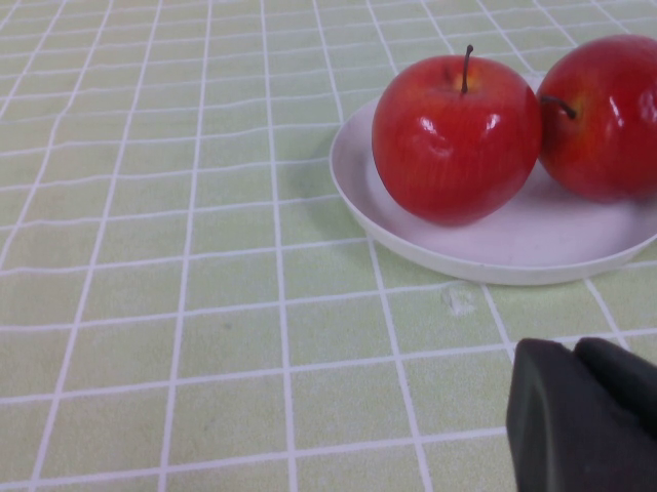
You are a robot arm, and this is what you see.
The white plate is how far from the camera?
approx. 311 mm
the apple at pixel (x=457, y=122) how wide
approx. 80 mm
